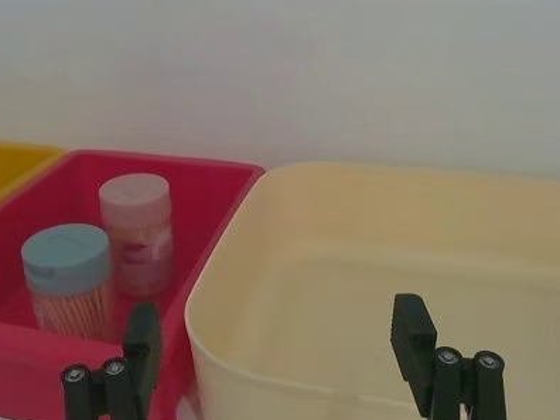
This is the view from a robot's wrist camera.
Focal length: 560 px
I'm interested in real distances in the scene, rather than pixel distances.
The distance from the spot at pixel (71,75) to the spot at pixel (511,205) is 39 cm.
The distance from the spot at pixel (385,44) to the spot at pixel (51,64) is 30 cm.
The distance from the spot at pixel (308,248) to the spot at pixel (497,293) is 14 cm.
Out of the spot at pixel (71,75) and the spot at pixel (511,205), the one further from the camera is the spot at pixel (71,75).
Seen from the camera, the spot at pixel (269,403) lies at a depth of 23 cm.
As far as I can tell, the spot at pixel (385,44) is 43 cm from the camera.
